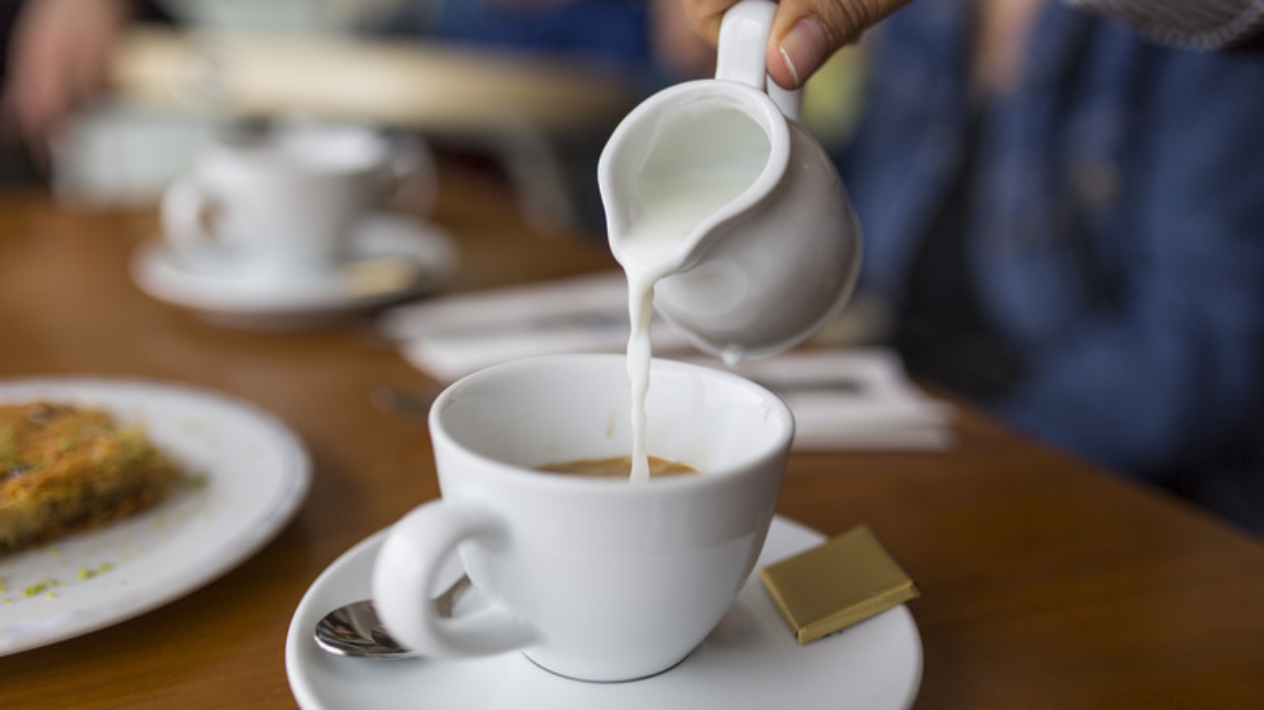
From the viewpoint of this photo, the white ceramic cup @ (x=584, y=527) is 34.7cm away.
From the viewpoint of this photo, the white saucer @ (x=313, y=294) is 65.1cm away.
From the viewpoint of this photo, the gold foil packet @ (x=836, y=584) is 39.8cm away.
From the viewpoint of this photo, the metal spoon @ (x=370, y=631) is 37.3cm away.
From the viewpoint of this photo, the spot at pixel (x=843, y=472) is 51.1cm away.
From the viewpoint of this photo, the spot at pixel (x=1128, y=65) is 86.8cm away.
